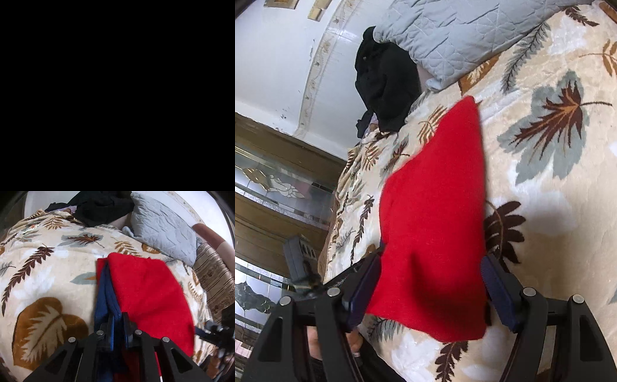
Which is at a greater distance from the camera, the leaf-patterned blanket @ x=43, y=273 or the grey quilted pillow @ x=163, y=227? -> the grey quilted pillow
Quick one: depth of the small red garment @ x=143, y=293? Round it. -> approximately 0.14 m
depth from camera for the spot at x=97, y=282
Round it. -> approximately 0.17 m
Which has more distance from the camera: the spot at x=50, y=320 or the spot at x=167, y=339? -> the spot at x=50, y=320
